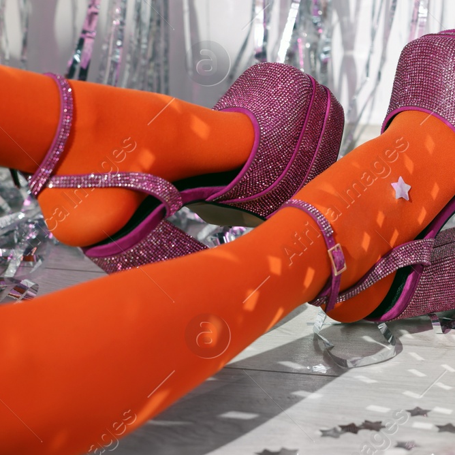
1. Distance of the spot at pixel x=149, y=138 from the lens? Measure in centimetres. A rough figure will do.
Somewhere near 67 centimetres.
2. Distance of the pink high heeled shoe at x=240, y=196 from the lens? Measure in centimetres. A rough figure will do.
Somewhere near 77 centimetres.
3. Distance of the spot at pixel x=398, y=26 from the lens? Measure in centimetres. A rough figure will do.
Somewhere near 113 centimetres.
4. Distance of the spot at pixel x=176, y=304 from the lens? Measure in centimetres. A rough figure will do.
Somewhere near 53 centimetres.
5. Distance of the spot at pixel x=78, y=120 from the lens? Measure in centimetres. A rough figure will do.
Somewhere near 62 centimetres.
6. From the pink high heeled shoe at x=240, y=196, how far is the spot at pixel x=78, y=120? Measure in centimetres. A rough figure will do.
~17 centimetres
